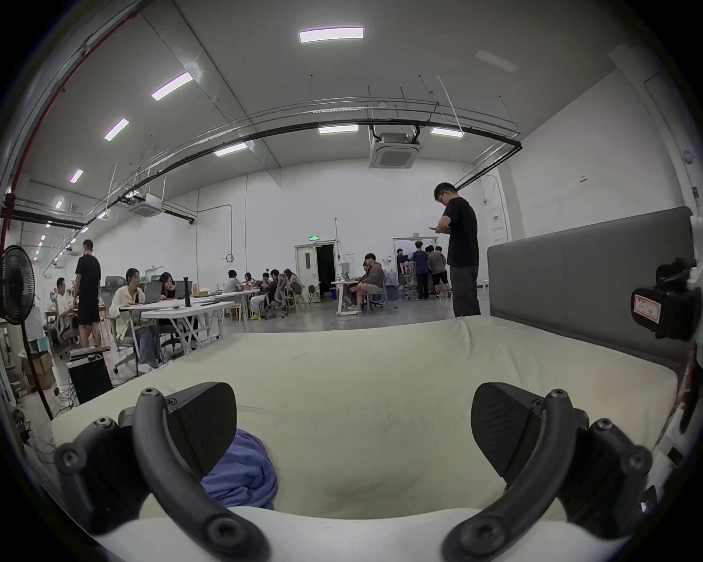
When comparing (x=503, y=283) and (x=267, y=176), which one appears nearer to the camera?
(x=503, y=283)

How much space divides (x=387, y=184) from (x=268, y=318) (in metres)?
6.150

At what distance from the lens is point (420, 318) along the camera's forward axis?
3782 millimetres

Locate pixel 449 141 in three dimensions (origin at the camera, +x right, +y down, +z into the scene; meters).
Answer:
(3.408, -4.915, 5.737)

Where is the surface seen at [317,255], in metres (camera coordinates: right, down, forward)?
(-1.248, -0.955, 7.410)

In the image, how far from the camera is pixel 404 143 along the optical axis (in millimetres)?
3410

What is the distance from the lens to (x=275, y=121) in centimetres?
436.5

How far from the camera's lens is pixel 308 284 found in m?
7.281

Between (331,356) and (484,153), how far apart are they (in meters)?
9.002

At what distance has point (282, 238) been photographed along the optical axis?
283.40 inches

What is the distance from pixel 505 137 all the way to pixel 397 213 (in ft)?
14.906

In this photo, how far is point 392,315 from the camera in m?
4.325

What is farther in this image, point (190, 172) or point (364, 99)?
point (190, 172)

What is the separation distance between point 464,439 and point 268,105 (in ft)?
20.257

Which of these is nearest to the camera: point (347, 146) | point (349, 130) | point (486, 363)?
point (486, 363)

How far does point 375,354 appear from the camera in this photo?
0.917 m

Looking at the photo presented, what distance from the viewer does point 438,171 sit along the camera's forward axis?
7.108 metres

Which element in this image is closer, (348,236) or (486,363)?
(486,363)

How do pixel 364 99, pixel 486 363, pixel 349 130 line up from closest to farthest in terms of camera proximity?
pixel 486 363 → pixel 364 99 → pixel 349 130

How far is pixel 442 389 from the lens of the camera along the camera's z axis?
0.543 meters

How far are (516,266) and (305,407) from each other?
1343 mm

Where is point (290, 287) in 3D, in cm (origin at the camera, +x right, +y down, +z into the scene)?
(-162.9, 16.3, 538.2)

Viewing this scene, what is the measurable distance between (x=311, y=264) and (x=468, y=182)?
6.109 m
